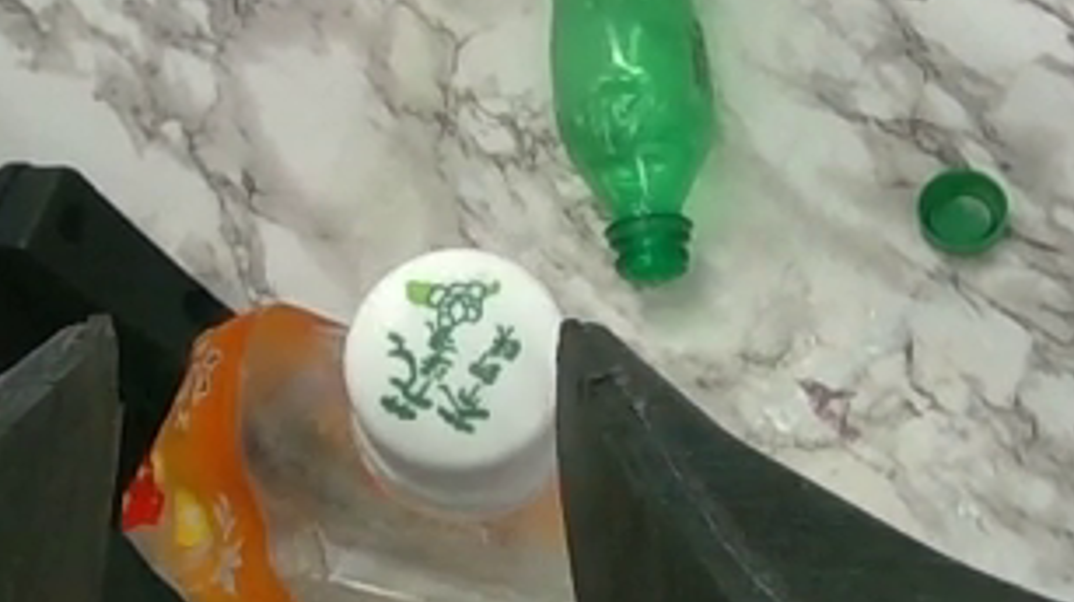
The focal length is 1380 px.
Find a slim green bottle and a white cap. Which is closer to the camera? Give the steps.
Slim green bottle: pixel (634, 99), depth ≈ 50.3 cm
White cap: pixel (456, 341), depth ≈ 17.1 cm
Comparison: 17.1 < 50.3
Answer: white cap
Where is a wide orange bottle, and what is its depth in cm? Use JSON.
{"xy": [348, 498], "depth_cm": 20.8}
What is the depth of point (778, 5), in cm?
55.7
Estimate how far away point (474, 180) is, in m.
0.57
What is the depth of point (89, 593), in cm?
13.1
